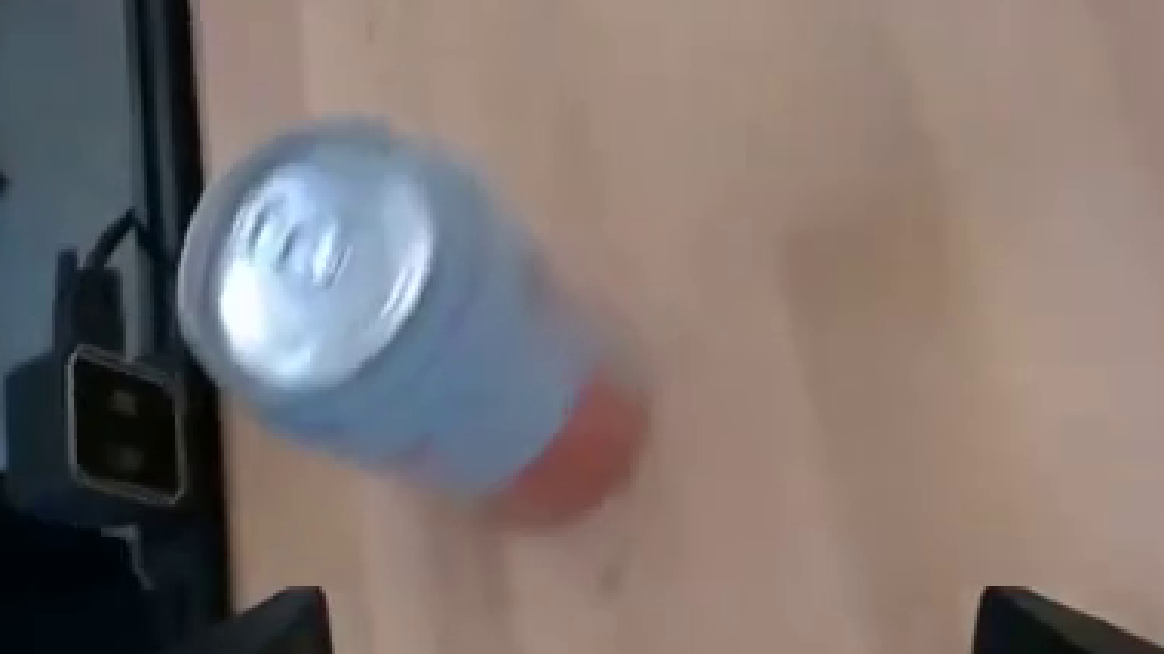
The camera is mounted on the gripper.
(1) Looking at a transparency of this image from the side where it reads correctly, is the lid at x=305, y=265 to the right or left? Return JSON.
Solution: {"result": "left"}
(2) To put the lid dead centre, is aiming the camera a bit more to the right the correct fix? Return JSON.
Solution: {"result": "no"}
